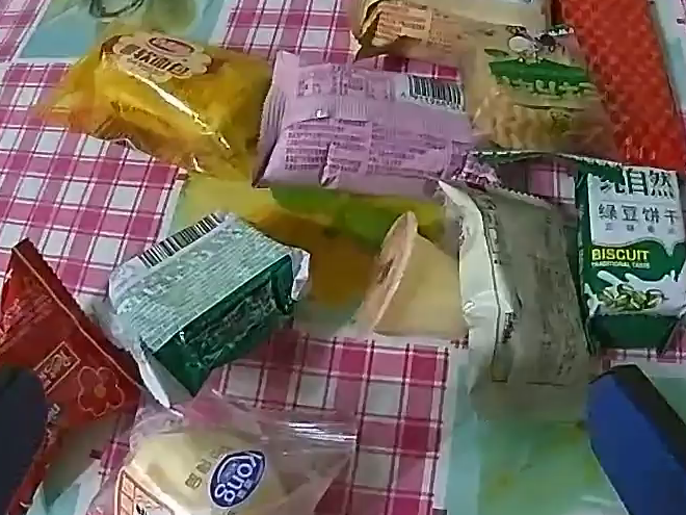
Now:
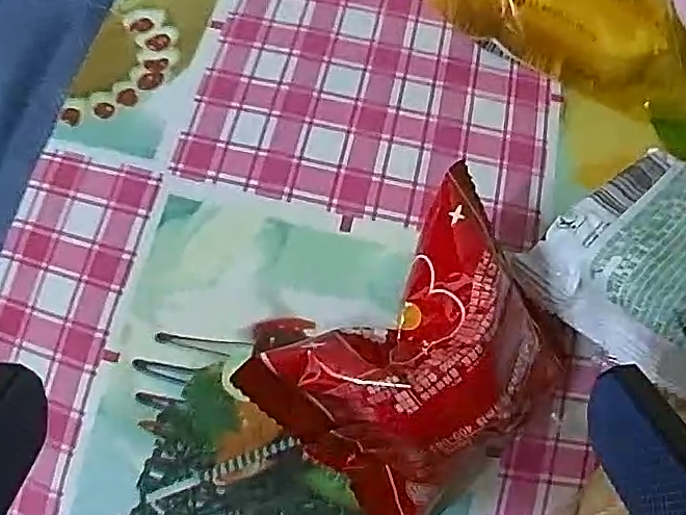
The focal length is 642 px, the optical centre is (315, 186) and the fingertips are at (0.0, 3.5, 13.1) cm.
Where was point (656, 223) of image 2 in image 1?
[175, 271]
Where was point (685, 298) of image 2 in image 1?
[155, 329]
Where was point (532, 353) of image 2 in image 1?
[99, 377]
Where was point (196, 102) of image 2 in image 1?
out of view
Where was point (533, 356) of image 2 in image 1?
[101, 379]
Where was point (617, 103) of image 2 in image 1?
[235, 172]
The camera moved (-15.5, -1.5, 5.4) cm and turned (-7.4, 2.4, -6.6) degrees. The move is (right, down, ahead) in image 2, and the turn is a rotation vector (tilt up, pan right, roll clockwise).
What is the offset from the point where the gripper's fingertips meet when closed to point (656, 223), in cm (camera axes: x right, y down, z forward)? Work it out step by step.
Same point in image 1: (175, 271)
Lens distortion: too large to triangulate
Depth by eye ≈ 16.2 cm
Right of the camera ≈ 9.6 cm
Down from the camera ≈ 1.0 cm
From the fingertips = (right, down, depth) − fingertips = (9.6, 1.0, 16.2) − (0.0, 3.5, 13.1) = (9.6, -2.5, 3.1) cm
Is that point where the fingertips would close? no
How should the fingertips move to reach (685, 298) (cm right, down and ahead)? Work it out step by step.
Same point in image 1: (155, 329)
Lens distortion: too large to triangulate
Depth by eye ≈ 14.2 cm
Right of the camera ≈ 9.4 cm
Down from the camera ≈ 2.8 cm
From the fingertips = (right, down, depth) − fingertips = (9.4, 2.8, 14.2) − (0.0, 3.5, 13.1) = (9.4, -0.7, 1.1) cm
Is that point where the fingertips would close? no
